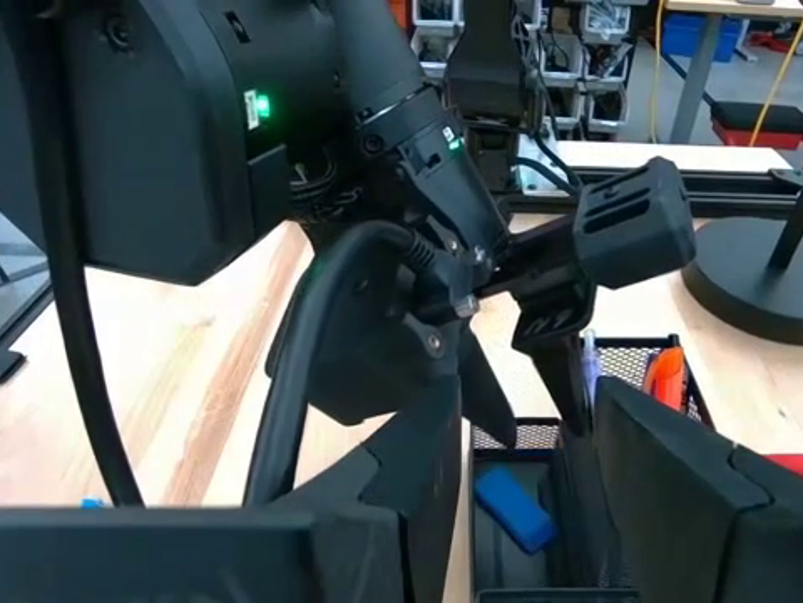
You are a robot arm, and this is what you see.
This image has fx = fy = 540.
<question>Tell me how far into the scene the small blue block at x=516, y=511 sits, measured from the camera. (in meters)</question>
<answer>0.30 meters or so.</answer>
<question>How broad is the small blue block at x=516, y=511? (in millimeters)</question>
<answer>About 22 millimeters, judging by the image.</answer>
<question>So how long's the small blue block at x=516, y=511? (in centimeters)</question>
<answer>Roughly 5 centimeters at its longest.</answer>
